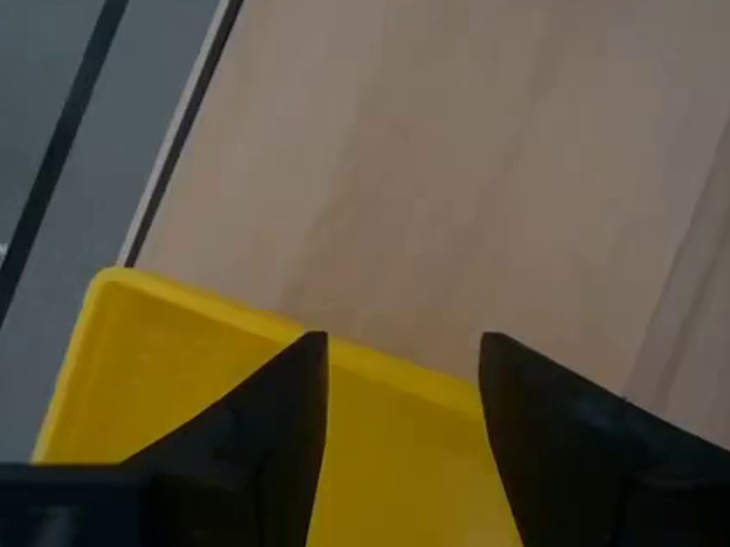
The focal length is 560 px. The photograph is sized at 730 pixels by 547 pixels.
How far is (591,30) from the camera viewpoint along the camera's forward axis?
0.690 feet

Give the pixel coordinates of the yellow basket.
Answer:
(152, 380)

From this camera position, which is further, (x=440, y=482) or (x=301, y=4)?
(x=301, y=4)

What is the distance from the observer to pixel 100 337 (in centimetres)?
16.4

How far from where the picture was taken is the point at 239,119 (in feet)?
0.815

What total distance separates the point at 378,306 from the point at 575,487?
150mm

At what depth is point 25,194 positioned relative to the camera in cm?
115.2

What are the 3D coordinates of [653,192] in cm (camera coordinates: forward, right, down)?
(19.5, 10.1, -2.8)

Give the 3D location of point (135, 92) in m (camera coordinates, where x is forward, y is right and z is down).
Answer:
(1.116, -0.463, -0.366)

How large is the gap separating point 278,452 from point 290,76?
0.687 feet

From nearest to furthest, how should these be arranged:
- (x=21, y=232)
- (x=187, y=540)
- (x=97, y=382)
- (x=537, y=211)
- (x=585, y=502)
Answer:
(x=187, y=540) < (x=585, y=502) < (x=97, y=382) < (x=537, y=211) < (x=21, y=232)

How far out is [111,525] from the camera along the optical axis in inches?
1.34

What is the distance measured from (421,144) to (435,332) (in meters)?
0.074

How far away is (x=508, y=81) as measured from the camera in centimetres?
21.6

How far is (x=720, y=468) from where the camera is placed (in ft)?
0.195

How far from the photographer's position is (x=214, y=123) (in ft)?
0.828

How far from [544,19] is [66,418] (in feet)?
0.717
